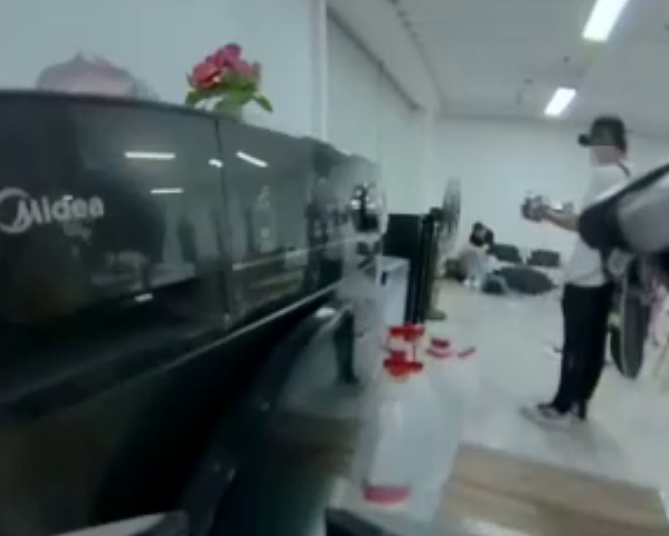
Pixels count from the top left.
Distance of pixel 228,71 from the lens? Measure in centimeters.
about 41.5 cm
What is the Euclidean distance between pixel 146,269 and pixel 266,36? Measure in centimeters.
about 174.2 cm
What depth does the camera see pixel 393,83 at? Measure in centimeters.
about 391.4 cm
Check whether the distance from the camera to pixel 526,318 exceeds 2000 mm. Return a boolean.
true
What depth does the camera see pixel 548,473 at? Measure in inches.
about 48.2 in
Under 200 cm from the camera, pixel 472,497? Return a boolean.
true
